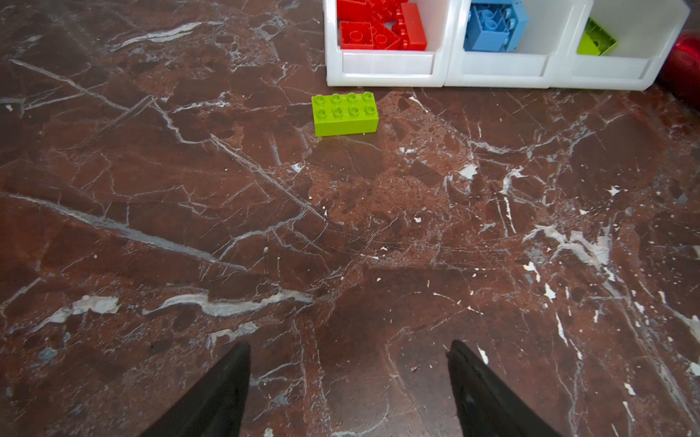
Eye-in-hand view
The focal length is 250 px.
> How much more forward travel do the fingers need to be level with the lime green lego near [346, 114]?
Around 0.195 m to go.
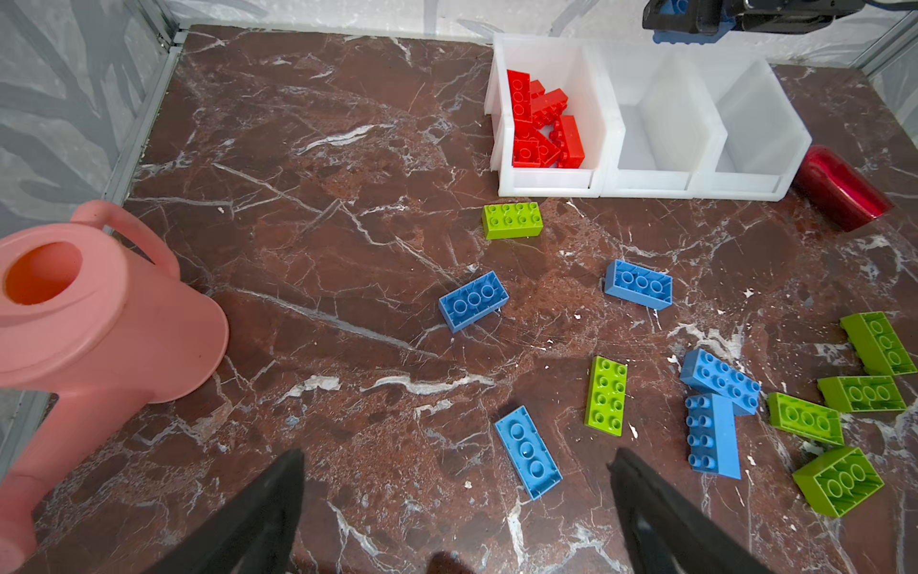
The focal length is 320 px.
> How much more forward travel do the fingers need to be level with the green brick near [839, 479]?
Around 0.121 m to go.
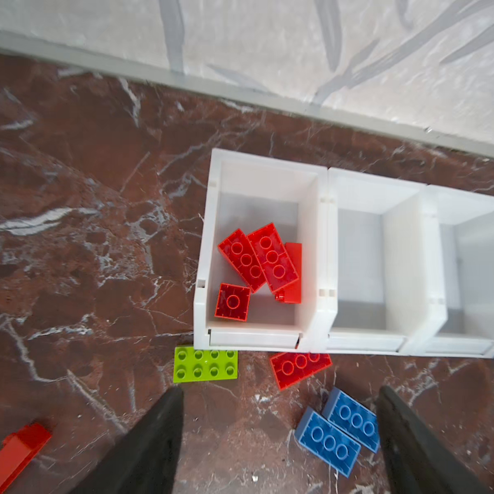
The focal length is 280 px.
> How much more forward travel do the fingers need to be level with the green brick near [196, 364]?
Around 0.142 m to go.
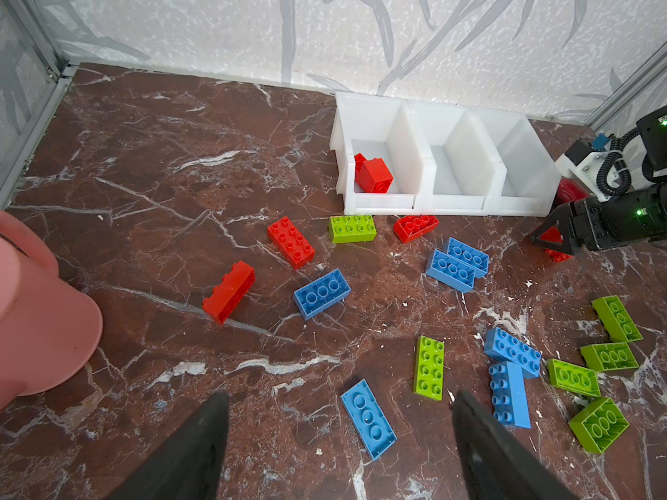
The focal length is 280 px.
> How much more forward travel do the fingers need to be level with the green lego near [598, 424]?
Around 0.148 m to go.
